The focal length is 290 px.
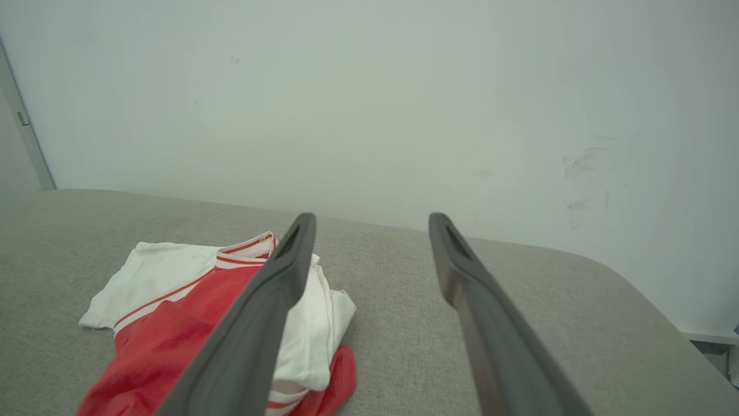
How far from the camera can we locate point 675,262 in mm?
625

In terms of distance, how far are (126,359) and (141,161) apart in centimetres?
73.2

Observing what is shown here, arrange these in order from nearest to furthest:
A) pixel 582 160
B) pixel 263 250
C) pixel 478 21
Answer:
pixel 263 250
pixel 478 21
pixel 582 160

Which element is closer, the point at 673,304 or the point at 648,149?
the point at 648,149

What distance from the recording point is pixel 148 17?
0.57 m

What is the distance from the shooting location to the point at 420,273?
0.36m

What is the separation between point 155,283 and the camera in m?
0.29

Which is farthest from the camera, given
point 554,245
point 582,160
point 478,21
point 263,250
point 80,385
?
point 554,245

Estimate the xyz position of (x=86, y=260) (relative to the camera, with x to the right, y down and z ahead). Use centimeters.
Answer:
(-34.4, 6.7, 32.7)

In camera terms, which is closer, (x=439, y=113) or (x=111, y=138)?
(x=439, y=113)

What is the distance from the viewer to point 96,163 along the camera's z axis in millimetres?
726

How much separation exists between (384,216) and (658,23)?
2.055 ft

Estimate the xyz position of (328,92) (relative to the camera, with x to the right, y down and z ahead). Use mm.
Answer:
(-85, -234, 583)

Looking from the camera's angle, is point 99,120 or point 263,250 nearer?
point 263,250

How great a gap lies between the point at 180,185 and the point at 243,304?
2.600 ft

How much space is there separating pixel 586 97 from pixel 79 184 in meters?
1.27

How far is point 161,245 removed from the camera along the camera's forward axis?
1.162ft

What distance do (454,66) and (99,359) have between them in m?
0.64

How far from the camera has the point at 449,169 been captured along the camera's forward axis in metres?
0.61

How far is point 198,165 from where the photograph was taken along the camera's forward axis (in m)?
0.69

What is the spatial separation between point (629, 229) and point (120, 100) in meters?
1.21

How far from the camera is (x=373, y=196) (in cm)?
65.6

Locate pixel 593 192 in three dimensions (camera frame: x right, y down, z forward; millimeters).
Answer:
(477, -27, 590)
